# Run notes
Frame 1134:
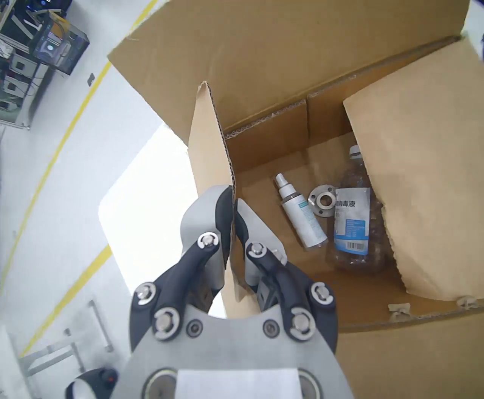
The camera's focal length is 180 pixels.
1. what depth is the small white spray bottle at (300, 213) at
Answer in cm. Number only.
29.7
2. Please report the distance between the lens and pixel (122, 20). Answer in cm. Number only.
155.8
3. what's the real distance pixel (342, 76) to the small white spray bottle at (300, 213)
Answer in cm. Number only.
19.0
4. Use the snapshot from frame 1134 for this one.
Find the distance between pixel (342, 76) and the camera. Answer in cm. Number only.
18.0
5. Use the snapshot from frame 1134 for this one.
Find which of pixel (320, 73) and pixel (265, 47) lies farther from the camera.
pixel (320, 73)
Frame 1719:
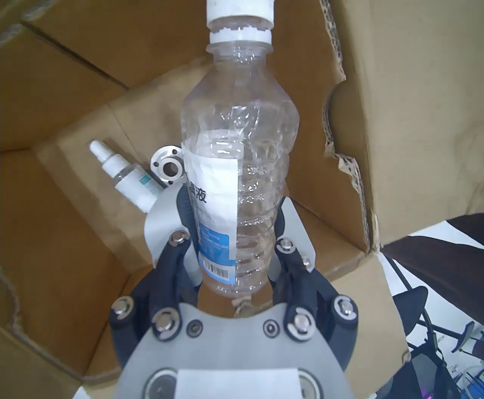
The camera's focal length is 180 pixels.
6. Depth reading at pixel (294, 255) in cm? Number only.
8.7
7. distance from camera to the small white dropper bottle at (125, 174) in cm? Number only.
23.2
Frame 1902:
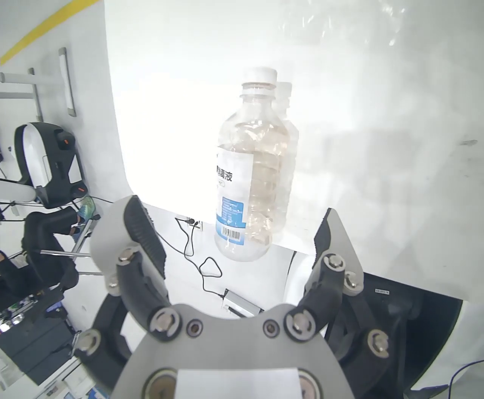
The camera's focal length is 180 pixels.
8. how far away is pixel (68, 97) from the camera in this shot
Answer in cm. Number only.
125.8
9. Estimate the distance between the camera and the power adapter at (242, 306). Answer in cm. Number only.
115.4
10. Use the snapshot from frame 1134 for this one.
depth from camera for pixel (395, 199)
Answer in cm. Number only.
18.1
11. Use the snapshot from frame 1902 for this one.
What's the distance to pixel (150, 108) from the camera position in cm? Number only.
25.4
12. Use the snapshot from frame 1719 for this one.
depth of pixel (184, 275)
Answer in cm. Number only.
8.8
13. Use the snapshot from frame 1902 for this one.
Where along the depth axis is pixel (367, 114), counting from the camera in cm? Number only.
15.3
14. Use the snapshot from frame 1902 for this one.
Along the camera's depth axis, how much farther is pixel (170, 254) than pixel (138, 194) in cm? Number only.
102.9
